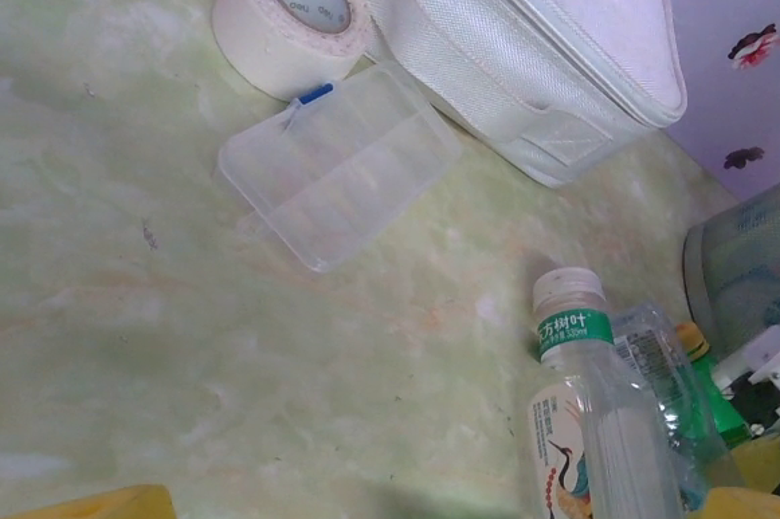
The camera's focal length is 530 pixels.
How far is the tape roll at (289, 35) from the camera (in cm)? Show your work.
True size ~ 6.7 cm
Edges: (219, 47), (367, 47)
Size in pixels = 367 - 219 = 148 px
Depth = focal length * true size / size in pixels = 530 * 6.7 / 148 = 24.0 cm
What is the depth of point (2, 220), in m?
0.17
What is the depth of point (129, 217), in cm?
19.3
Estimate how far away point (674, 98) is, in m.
0.31
